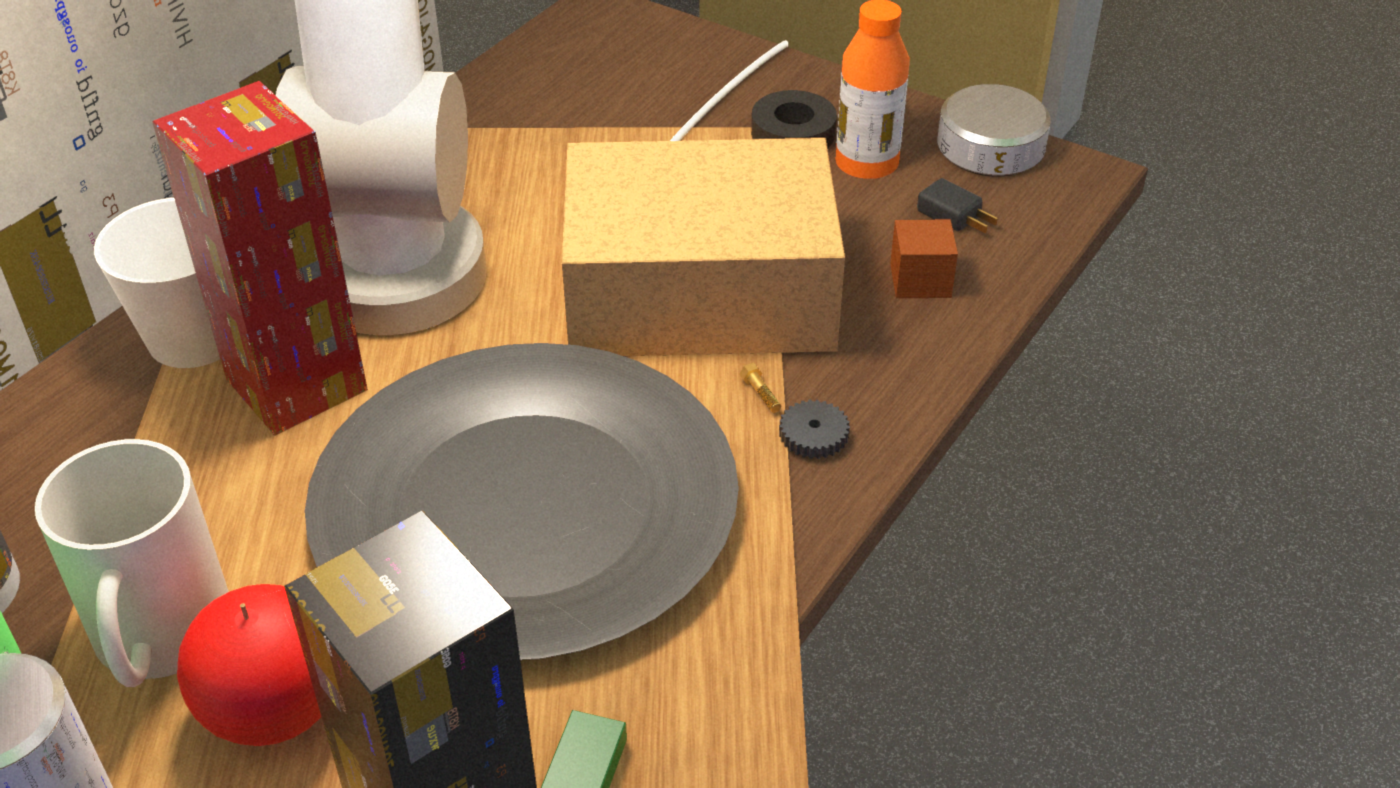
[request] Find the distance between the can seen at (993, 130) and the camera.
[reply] Approx. 46.9 in.
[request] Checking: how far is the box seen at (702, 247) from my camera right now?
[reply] Approx. 39.6 in.
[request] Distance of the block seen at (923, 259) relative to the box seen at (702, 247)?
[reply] Approx. 6.7 in.
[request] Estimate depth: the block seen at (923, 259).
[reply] Approx. 42.4 in.
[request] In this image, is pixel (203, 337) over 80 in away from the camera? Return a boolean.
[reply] False
